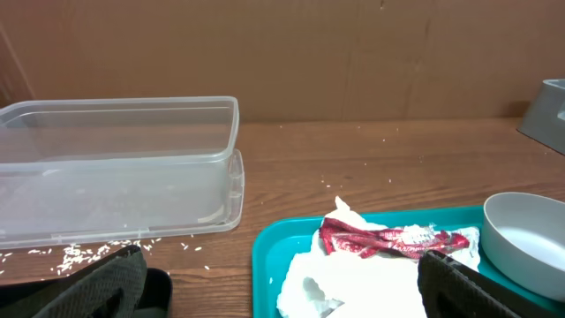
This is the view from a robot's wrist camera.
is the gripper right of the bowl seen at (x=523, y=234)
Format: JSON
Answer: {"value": false}
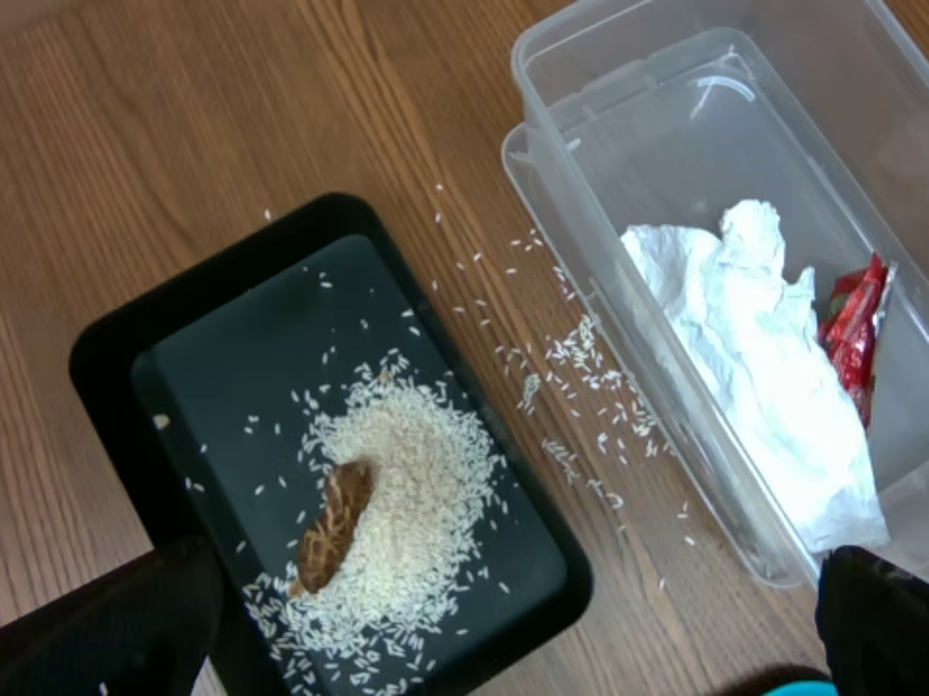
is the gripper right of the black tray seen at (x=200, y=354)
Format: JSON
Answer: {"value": true}
